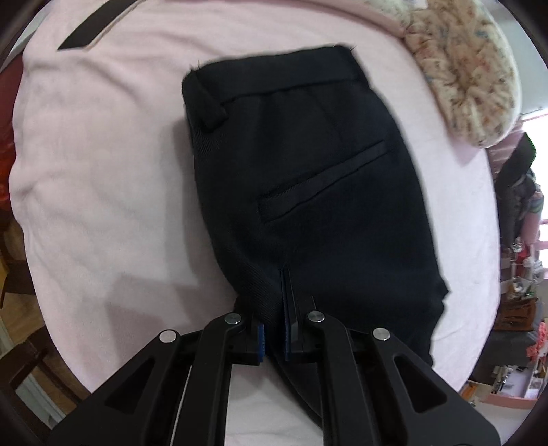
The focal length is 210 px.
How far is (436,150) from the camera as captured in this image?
1.001 ft

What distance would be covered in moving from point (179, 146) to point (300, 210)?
10.2 cm

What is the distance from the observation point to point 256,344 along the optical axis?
0.071m

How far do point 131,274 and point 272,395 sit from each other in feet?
0.537

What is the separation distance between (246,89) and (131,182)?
110mm

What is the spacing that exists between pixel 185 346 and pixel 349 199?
16.5 cm

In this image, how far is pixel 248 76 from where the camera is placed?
14.3cm

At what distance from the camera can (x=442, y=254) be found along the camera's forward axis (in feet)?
0.939

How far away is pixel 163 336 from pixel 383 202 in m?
0.215

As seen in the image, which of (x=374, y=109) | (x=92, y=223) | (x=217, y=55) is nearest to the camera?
(x=92, y=223)

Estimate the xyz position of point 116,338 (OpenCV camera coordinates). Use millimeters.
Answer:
(-117, 86, 110)

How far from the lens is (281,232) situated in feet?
0.479

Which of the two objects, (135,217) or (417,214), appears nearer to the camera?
(135,217)

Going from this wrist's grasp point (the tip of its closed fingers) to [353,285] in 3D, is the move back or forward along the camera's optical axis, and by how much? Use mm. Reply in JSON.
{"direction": "forward", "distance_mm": 42}

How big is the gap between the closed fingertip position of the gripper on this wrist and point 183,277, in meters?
0.062

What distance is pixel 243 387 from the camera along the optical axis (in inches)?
5.68

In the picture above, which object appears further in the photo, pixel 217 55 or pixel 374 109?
pixel 374 109

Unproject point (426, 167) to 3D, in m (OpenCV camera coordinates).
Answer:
(0.259, -0.095, 0.277)

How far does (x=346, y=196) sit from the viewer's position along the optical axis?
0.176m

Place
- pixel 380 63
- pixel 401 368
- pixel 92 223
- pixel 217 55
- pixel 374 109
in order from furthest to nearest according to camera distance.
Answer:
pixel 380 63
pixel 374 109
pixel 217 55
pixel 92 223
pixel 401 368

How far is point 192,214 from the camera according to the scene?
0.141 meters

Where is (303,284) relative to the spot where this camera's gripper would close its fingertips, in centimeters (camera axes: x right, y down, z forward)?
(2.4, 1.0, 2.5)

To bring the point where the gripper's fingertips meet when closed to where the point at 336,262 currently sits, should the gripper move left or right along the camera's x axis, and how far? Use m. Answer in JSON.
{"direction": "right", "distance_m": 0.054}

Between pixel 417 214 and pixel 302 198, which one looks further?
pixel 417 214

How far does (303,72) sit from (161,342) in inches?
9.09

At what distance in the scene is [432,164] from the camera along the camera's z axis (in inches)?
11.34

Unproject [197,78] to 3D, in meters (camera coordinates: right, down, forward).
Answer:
(-0.057, -0.112, 0.127)
